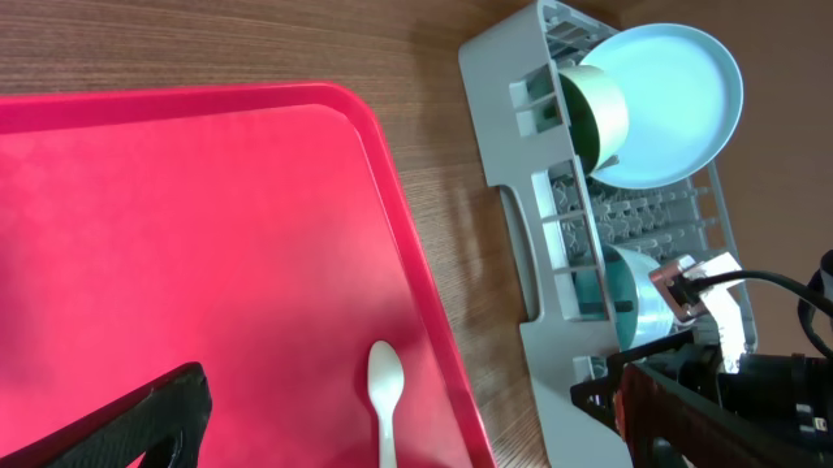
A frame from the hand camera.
**Question:** Quick check: fingertips to the white spoon, along the approach axis, how far?
[A] 9.6 centimetres
[B] 17.2 centimetres
**Answer:** [B]

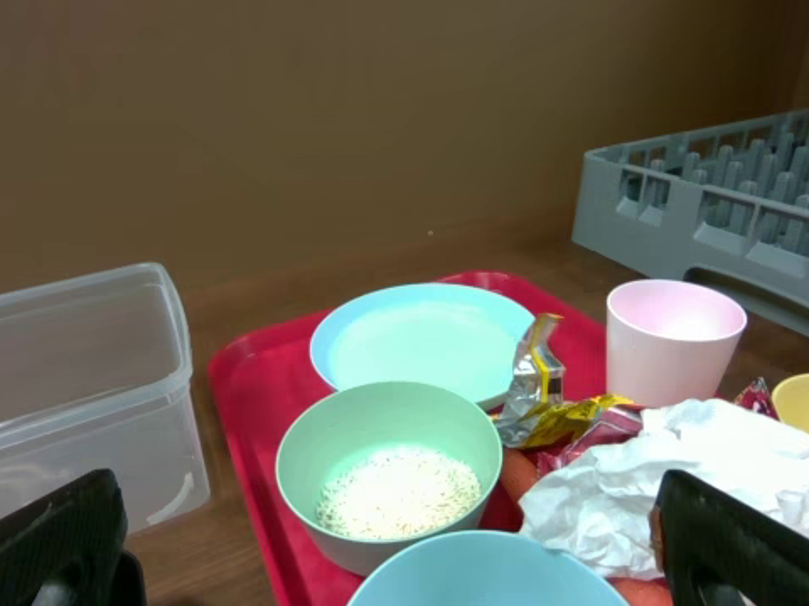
**Question:** Quick check: fingertips to the pale blue bowl @ (472, 566), along the approach axis, how far?
[A] 14.0 centimetres
[B] 9.4 centimetres
**Answer:** [B]

